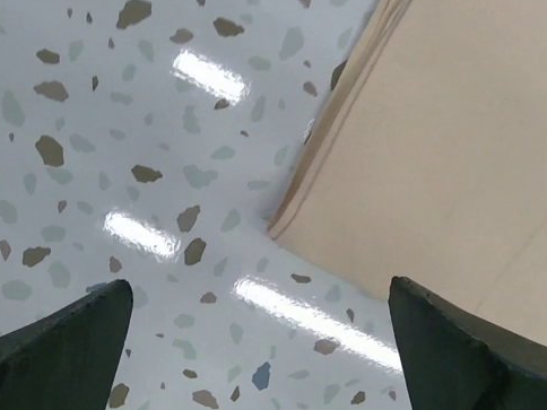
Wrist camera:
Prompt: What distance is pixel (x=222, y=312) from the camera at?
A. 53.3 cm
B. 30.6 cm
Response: B.

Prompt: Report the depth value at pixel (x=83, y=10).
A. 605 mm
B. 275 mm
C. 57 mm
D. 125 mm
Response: B.

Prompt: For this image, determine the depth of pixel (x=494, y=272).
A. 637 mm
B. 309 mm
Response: B.

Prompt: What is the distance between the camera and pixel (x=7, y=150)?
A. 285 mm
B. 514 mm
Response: A.

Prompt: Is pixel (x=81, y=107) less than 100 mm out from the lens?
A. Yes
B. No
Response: B.

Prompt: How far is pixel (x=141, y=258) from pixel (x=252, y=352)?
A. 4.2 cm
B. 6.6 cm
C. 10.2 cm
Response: C.

